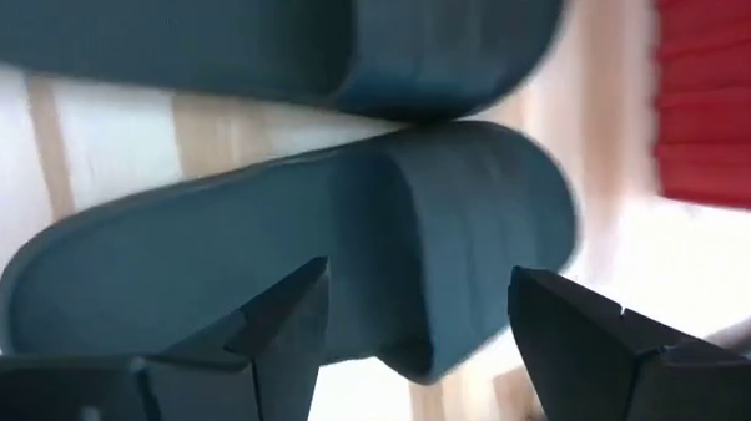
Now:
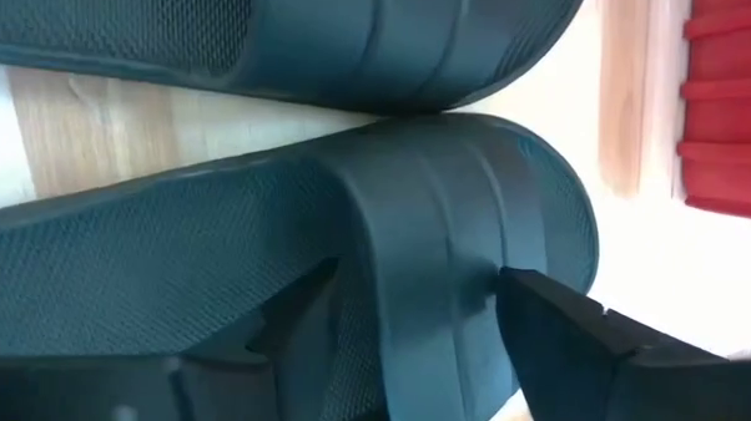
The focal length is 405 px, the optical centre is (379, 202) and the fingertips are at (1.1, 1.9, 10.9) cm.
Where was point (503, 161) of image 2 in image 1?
[504, 157]
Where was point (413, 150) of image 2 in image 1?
[439, 142]
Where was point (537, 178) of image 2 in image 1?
[529, 171]
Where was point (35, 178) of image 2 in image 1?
[183, 168]
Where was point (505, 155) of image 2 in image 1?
[505, 152]
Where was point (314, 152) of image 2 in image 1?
[376, 147]
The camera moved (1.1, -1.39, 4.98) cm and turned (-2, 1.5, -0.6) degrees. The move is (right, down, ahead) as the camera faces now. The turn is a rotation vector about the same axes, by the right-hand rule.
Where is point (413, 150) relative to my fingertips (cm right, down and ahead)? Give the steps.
Same point in image 1: (439, 142)
Lens distortion: small, but the parallax is too slight for a reliable depth
Depth ≈ 10.4 cm
Right of the camera = (x - centre x) × depth / focal length = (413 - 379) × 10.4 / 405 = 0.9 cm
Down from the camera = (y - centre y) × depth / focal length = (150 - 202) × 10.4 / 405 = -1.3 cm
Offset = (right, down, depth) - fingertips = (0.9, -1.3, 10.4) - (1.1, 1.9, 10.9) = (-0.2, -3.2, -0.5) cm
Would closing now pinch that exact spot? no
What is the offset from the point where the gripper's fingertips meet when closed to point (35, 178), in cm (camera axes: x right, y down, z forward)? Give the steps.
Same point in image 1: (183, 168)
Lens distortion: small
Without the rotation = (183, 168) rotated by (2, -1.5, 0.6) degrees = (169, 151)
Shift in x = 169 - 35 = 134 px
Pixels from centre = 169 - 379 = -210 px
Depth = (focal length × move right - pixels from centre × move ahead) / shift = (405 × 1.1 - (-210) × 4.98) / 134 = (445.5 - (-1045.8)) / 134 = 1491.3 / 134 = 11.1 cm
Right of the camera = (x - centre x) × depth / focal length = (35 - 379) × 11.1 / 405 = -9.4 cm
Down from the camera = (y - centre y) × depth / focal length = (178 - 202) × 11.1 / 405 = -0.7 cm
Offset = (right, down, depth) - fingertips = (-9.4, -0.7, 11.1) - (1.1, 1.9, 10.9) = (-10.5, -2.6, 0.2) cm
Would closing now pinch that exact spot? no
